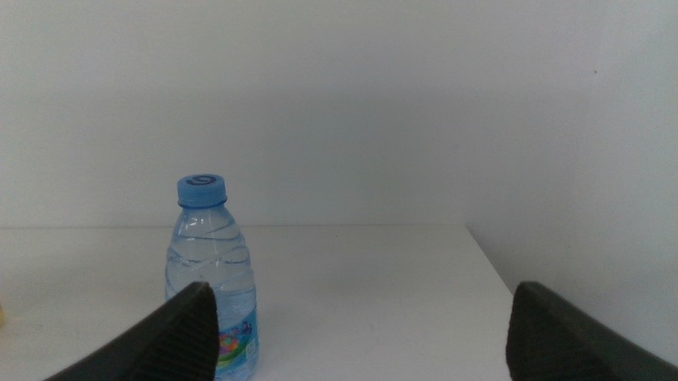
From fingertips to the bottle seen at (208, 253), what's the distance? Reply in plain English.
I'd put it at 22.4 centimeters.
